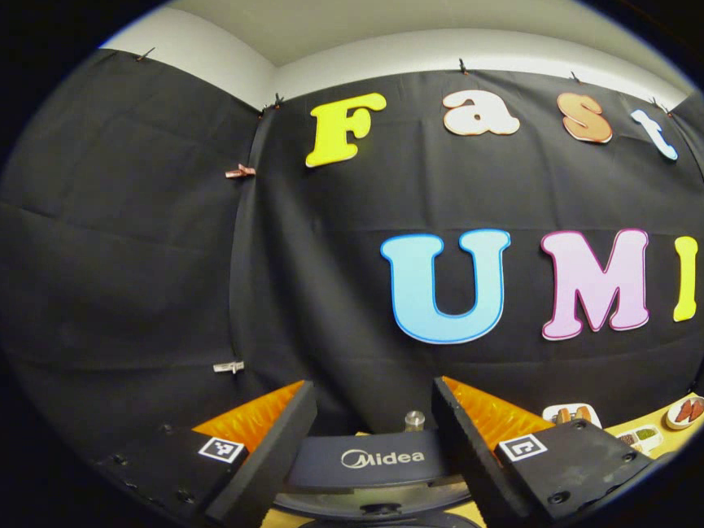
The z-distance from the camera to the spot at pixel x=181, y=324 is 61 centimetres.
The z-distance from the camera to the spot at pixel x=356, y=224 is 72 centimetres.
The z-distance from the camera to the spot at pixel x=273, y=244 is 82 centimetres.
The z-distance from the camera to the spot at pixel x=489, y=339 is 51 centimetres.
